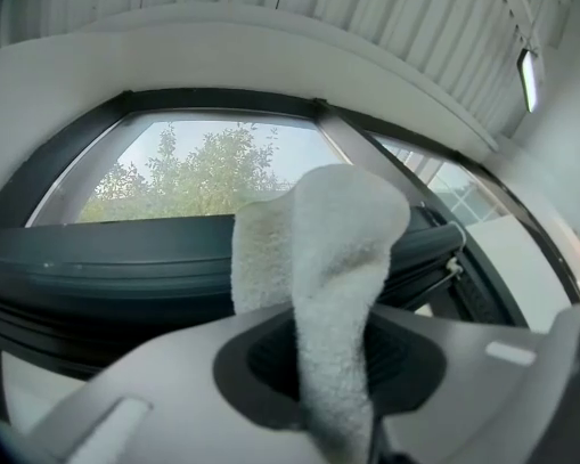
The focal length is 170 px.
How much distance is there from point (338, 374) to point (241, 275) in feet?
0.28

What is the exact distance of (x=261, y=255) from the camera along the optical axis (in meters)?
0.12

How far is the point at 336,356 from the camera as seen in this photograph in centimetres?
7.7

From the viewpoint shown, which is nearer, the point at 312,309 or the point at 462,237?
the point at 312,309

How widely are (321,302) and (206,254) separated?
10.9 cm

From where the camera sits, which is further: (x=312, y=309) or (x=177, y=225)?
(x=177, y=225)

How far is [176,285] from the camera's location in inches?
5.38

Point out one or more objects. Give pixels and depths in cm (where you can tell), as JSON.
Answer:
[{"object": "dark frame bar", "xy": [92, 268]}, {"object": "cloth", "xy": [326, 268], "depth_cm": 9.0}]

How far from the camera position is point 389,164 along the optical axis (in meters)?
0.35

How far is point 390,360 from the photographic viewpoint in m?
0.07

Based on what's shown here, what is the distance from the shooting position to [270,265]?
0.12 m

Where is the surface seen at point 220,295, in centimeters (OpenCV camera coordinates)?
(-5.9, 5.4, 14.0)

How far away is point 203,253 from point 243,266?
0.05 metres

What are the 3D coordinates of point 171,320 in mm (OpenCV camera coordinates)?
(-110, 82, 139)

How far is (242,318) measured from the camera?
0.269 ft

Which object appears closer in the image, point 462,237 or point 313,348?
point 313,348

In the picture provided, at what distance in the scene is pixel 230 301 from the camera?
0.14 metres
